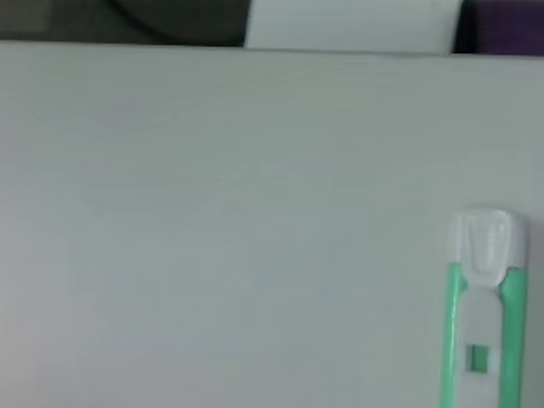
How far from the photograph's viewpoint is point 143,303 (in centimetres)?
25.9

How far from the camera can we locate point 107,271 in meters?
0.263

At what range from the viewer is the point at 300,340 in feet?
0.810

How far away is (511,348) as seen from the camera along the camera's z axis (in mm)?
224

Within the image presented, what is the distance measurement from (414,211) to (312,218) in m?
0.025

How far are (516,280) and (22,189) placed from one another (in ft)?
0.430

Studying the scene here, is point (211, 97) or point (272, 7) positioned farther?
point (272, 7)

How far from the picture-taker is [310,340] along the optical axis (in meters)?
0.246

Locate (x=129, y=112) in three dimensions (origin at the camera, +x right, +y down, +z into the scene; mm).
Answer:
(-38, -24, 270)

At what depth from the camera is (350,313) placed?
24.5 centimetres

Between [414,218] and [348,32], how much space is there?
59.7 centimetres

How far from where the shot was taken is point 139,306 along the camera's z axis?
25.9cm

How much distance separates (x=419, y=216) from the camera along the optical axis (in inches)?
9.62

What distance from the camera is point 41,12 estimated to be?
1275mm

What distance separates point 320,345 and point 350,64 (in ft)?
0.229

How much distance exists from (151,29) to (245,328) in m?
1.014

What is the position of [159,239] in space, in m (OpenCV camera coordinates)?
(-0.029, 0.009, 0.261)

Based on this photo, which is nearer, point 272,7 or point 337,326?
point 337,326

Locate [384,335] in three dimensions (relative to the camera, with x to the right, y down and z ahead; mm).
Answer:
(26, 30, 242)

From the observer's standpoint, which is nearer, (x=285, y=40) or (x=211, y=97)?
(x=211, y=97)

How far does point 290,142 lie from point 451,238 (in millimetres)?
47
